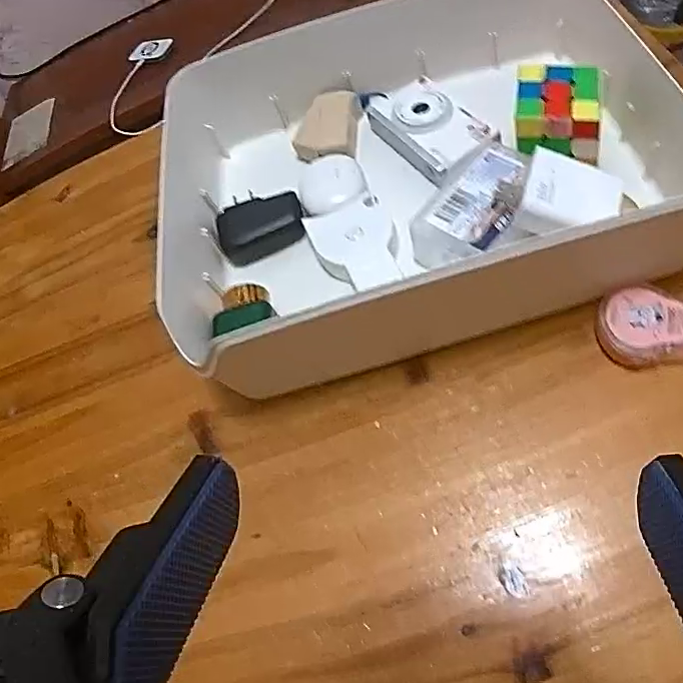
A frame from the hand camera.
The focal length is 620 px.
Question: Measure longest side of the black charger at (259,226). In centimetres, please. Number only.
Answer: 6.2

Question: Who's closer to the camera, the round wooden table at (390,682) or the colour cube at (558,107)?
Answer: round wooden table

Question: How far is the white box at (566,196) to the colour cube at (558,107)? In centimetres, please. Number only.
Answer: 7.2

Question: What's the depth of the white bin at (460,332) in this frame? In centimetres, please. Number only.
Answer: 33.6

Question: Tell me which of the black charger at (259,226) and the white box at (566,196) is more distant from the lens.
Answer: black charger

